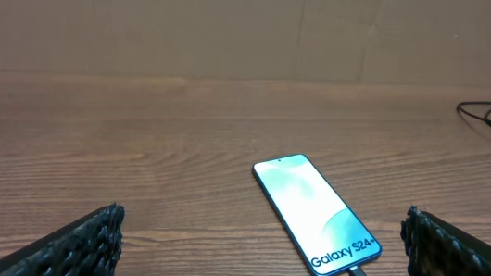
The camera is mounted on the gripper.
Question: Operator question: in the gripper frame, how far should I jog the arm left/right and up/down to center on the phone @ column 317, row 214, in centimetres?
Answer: right 5.2 / down 15.4

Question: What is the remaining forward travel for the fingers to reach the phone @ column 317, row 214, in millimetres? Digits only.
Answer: 164

